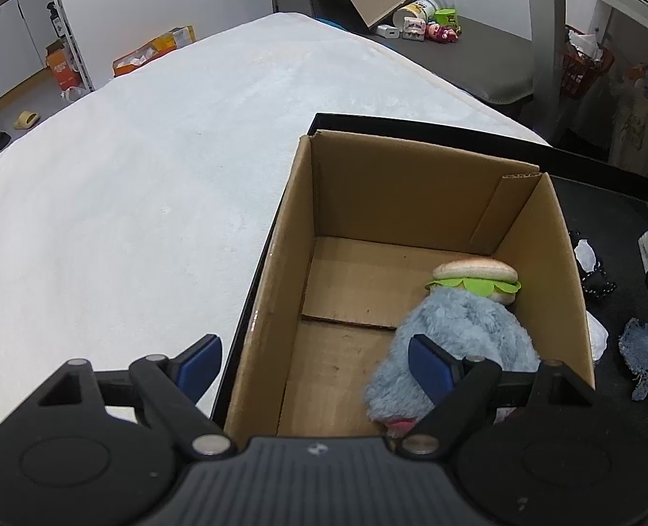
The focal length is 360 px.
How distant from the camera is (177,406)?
0.233 feet

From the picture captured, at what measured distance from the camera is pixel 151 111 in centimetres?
41.9

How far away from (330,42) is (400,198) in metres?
0.41

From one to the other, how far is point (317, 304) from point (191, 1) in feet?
4.99

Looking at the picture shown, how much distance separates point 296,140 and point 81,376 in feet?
1.06

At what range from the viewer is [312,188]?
23.3cm

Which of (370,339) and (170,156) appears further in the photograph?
(170,156)

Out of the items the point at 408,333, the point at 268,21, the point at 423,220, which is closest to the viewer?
the point at 408,333

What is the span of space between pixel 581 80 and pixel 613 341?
0.47 metres

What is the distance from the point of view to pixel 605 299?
241 mm

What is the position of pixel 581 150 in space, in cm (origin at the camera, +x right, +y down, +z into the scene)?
(61.8, -26.4, 66.2)

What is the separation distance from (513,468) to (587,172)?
37.9 cm

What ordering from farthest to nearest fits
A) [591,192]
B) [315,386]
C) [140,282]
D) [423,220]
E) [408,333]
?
[591,192], [140,282], [423,220], [315,386], [408,333]

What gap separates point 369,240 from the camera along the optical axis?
0.27 metres

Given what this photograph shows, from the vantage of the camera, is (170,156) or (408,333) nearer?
(408,333)

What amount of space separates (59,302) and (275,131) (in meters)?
0.28

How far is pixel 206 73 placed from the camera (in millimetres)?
468

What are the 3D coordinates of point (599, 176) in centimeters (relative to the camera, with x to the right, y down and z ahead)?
(30.1, -9.2, 29.8)

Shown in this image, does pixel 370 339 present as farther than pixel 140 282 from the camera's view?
No

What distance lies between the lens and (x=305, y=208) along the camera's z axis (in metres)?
0.21

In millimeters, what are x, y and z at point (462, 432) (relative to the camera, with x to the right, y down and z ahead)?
(29, 35, 64)

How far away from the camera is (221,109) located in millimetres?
405

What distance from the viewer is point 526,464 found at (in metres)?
0.05
